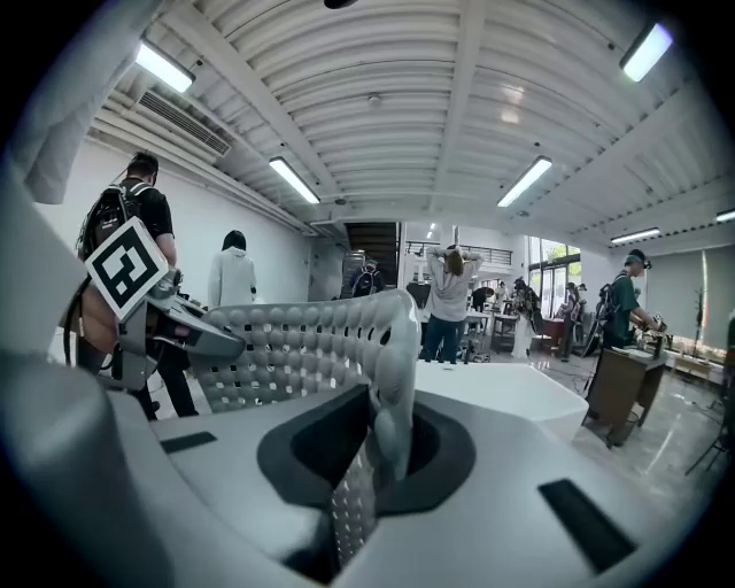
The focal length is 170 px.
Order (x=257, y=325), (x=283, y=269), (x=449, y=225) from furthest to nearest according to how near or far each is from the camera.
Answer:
(x=283, y=269) > (x=449, y=225) > (x=257, y=325)

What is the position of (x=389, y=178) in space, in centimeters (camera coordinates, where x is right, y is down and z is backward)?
(31.8, -190.8, -246.3)

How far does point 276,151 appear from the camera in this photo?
175.1cm

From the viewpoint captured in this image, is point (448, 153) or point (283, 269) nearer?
point (448, 153)

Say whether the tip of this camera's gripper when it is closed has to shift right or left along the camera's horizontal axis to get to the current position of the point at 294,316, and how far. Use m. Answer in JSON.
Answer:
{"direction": "left", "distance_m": 0.080}

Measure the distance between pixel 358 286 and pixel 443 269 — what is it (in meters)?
1.36

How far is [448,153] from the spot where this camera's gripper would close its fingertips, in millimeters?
2494

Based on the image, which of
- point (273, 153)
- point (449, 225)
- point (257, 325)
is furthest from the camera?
point (449, 225)

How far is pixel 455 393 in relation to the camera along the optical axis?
33.12 inches

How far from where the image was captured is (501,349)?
9.864 ft

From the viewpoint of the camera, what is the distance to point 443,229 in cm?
331.3

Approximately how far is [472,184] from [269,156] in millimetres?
3075

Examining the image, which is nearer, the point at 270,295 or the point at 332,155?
the point at 332,155

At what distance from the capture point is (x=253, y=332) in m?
0.19

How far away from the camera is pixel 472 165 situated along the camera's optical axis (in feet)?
6.08

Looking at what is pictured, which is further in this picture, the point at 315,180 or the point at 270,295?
the point at 270,295

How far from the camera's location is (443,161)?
176.4cm

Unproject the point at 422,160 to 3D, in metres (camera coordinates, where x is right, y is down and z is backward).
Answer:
(0.709, -1.873, -1.958)

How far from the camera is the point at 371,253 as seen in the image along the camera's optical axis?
4327mm

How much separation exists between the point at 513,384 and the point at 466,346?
220.1cm

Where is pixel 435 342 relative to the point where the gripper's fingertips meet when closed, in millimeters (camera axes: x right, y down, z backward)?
(691, 421, -1610)

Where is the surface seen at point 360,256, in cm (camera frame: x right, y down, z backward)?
(-23.0, -93.3, -391.8)

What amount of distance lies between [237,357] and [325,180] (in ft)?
9.87

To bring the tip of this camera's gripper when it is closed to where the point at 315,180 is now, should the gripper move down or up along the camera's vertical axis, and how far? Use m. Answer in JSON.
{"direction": "up", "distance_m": 1.995}

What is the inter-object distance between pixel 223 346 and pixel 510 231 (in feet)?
14.61

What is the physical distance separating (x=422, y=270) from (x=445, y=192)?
1.85 meters

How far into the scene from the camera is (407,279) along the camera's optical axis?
4020 millimetres
